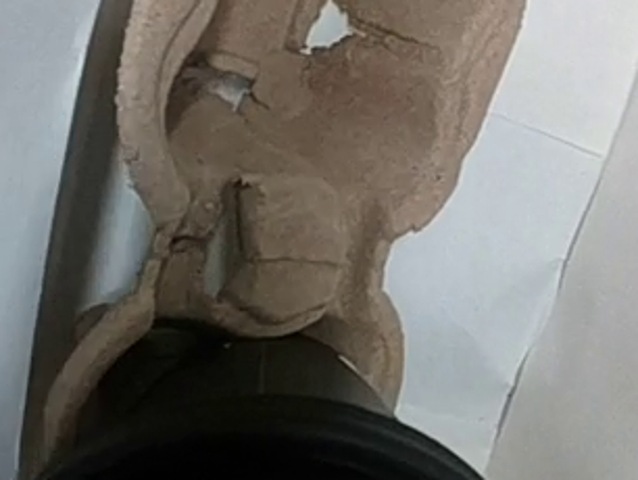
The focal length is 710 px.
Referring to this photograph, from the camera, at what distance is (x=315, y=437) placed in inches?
3.30

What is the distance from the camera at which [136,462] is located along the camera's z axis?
8.2cm

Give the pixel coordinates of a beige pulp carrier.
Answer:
[326,140]

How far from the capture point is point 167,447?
0.08m

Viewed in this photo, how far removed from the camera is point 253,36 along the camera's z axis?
16.9 cm

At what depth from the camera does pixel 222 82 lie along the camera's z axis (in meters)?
0.17
